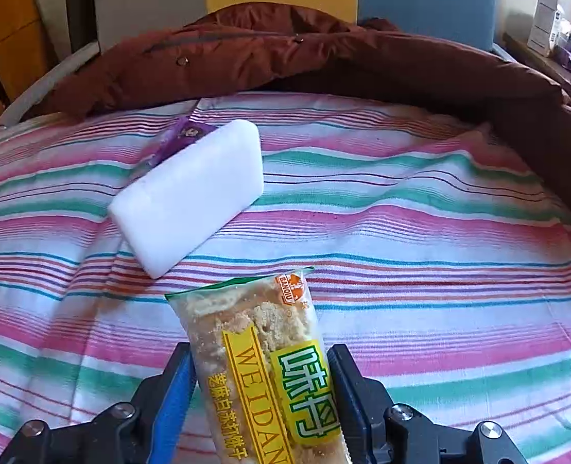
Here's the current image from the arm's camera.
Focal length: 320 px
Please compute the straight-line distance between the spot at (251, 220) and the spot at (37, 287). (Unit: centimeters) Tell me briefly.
Going straight from the spot at (251, 220) to the spot at (37, 287) covers 16.6 centimeters.

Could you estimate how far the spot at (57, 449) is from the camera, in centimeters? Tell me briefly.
The spot at (57, 449) appears at a camera distance of 5.1 centimeters.

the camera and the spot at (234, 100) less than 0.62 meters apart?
yes

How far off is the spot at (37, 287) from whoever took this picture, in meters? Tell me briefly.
The depth of the spot at (37, 287) is 0.176 meters.

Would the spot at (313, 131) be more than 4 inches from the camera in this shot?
yes

